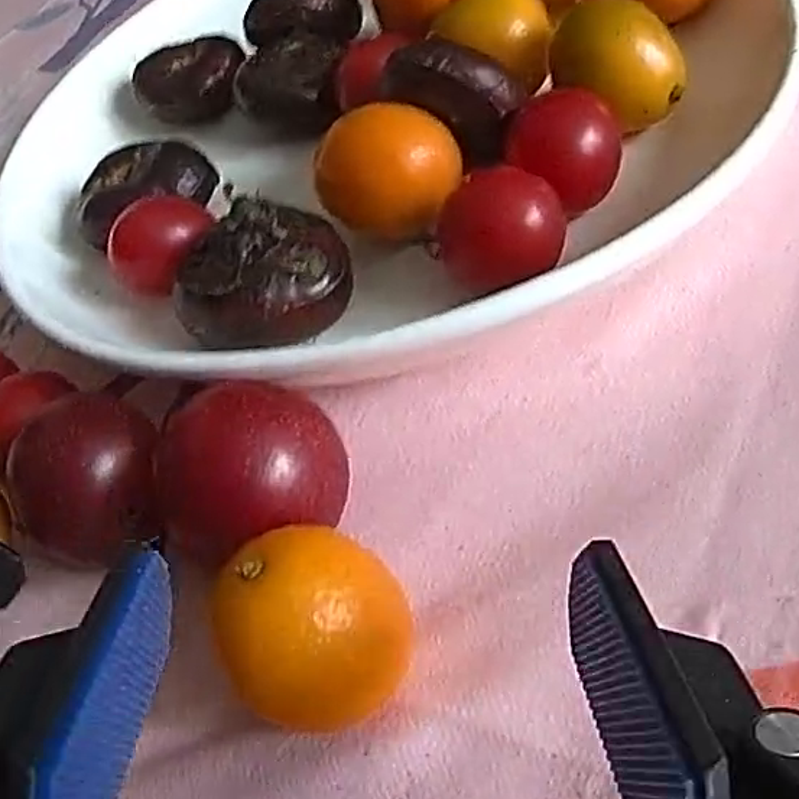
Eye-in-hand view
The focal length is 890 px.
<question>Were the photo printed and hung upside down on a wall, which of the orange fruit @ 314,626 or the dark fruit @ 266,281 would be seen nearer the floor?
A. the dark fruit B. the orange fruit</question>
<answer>A</answer>
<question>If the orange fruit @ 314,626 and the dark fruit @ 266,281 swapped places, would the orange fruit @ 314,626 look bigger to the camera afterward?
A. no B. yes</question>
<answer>A</answer>
